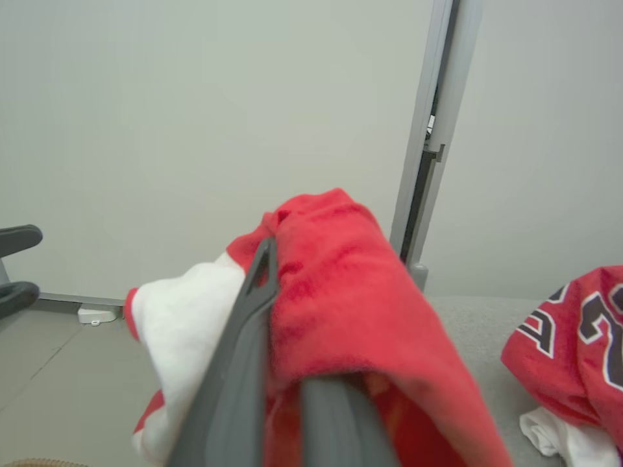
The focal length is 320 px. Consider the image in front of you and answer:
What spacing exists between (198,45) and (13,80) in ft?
1.25

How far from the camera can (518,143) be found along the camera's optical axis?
606 mm

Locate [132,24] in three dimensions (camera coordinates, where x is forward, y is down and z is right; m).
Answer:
(0.519, -0.365, -0.313)

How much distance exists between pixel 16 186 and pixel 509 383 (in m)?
0.93

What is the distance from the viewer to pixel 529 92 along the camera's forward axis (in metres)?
0.57

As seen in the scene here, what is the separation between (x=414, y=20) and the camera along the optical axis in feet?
1.72

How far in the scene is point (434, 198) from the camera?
654 millimetres

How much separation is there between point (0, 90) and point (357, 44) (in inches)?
27.16

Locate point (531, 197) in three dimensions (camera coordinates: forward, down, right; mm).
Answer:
(651, -71, 432)

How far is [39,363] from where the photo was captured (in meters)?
0.66

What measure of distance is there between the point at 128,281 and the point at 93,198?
0.21m

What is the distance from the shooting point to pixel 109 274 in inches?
28.85

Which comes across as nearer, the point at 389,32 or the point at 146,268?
the point at 389,32

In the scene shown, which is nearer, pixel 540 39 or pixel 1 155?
pixel 540 39

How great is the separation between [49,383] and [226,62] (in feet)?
2.45

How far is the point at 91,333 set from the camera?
75.6 cm

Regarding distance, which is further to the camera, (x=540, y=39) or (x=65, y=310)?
(x=65, y=310)

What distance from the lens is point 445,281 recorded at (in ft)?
2.42

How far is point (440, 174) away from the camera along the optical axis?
2.076 feet

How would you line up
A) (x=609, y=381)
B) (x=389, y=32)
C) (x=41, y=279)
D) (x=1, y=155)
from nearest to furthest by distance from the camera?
(x=609, y=381) < (x=389, y=32) < (x=1, y=155) < (x=41, y=279)

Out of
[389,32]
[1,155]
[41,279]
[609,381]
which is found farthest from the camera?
[41,279]

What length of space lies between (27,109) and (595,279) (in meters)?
0.88

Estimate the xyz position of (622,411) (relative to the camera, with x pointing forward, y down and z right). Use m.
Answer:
(0.203, 0.112, 0.195)
